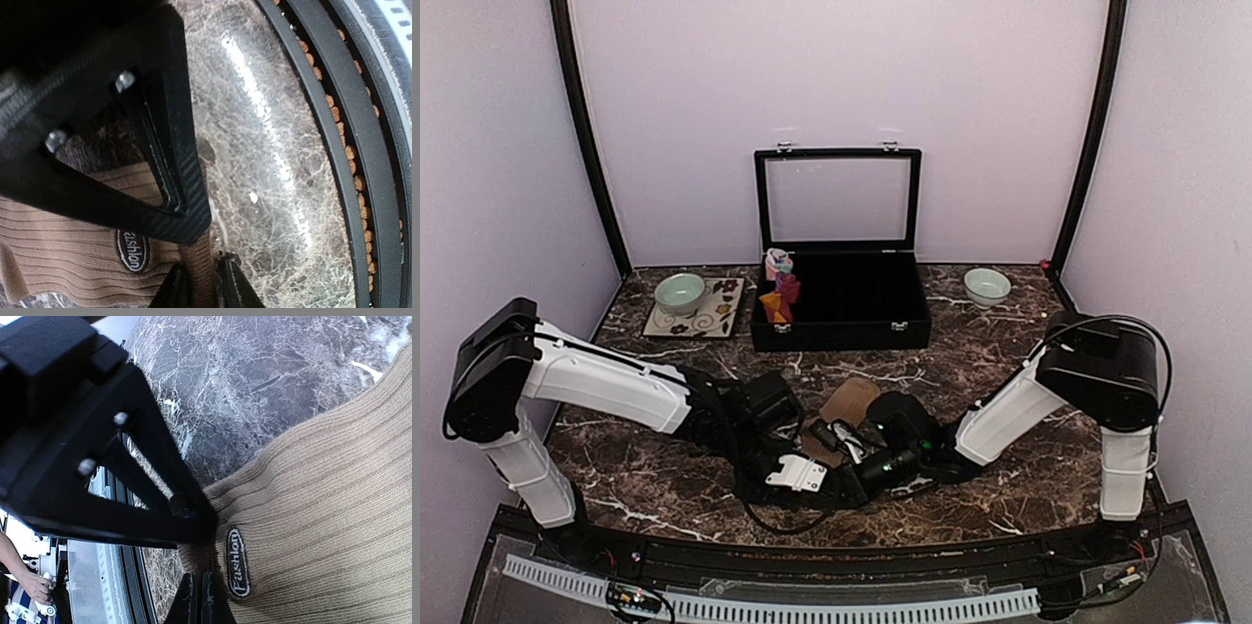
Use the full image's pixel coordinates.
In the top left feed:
<question>Tell me which way, left or right, the TCP should go for the tan sock at (70, 238).
[A] left
[B] right</question>
<answer>[A] left</answer>
<question>How far in front of the tool tip does the tan sock at (70, 238) sit along the gripper's axis, ignoring sideways offset in centimetres?</question>
<answer>0.9 centimeters</answer>
